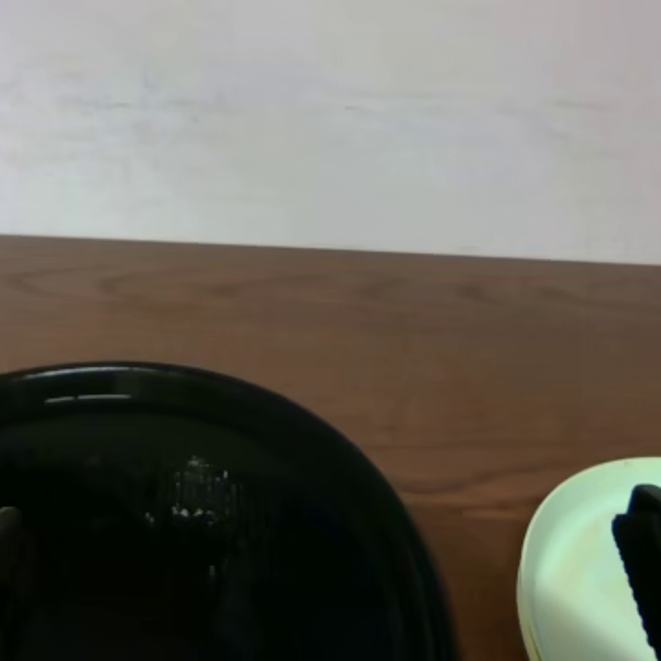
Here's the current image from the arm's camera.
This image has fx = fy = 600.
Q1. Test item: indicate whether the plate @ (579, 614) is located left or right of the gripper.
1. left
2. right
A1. 2

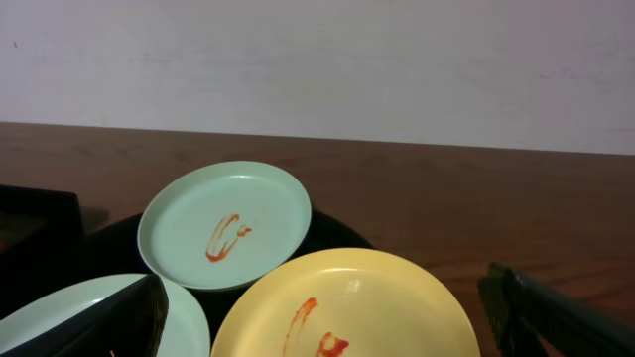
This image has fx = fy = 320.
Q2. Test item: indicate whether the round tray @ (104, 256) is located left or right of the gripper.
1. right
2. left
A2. 2

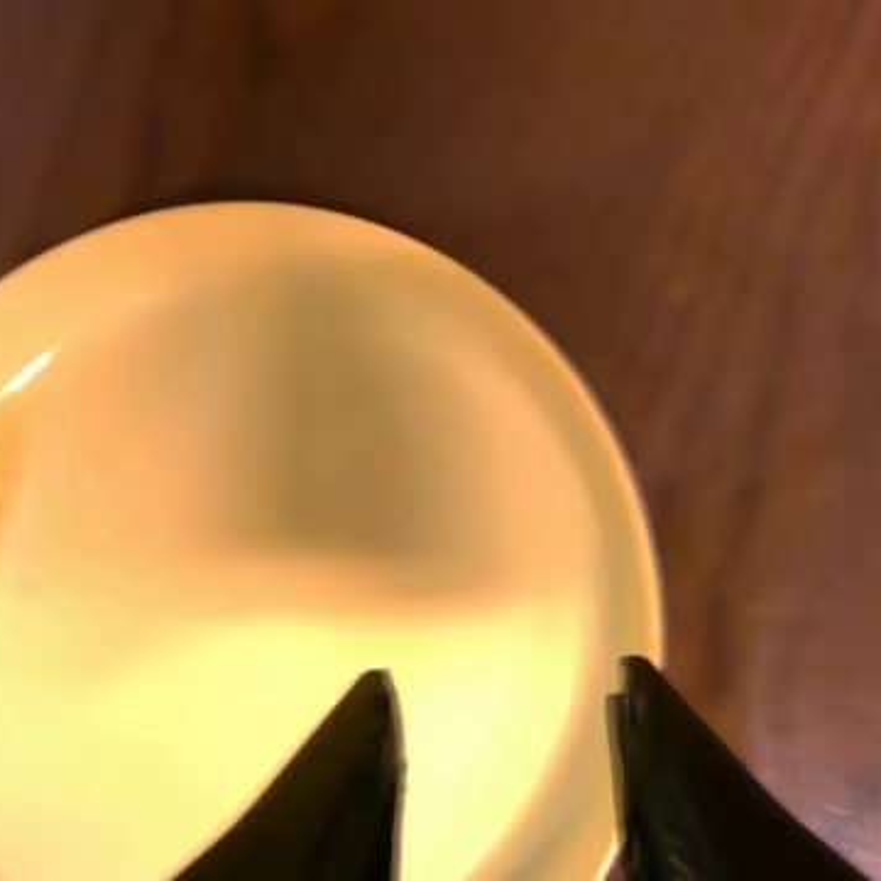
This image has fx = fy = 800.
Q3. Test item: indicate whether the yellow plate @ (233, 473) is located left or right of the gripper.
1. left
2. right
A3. 1

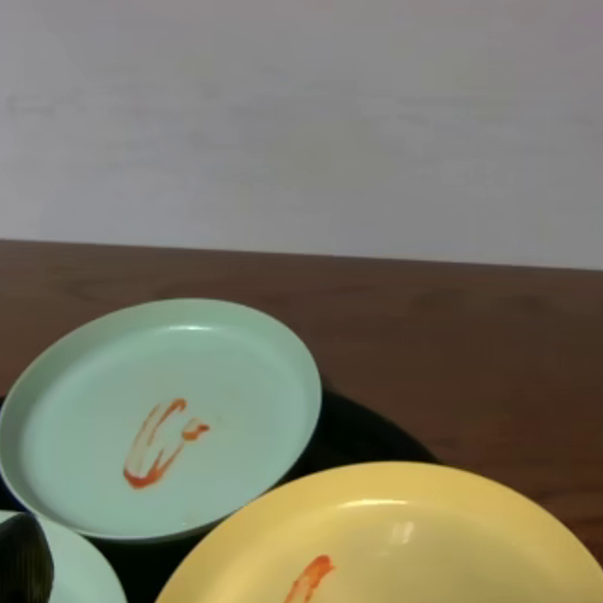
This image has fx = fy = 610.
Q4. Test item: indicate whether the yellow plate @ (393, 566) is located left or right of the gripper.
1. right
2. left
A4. 1

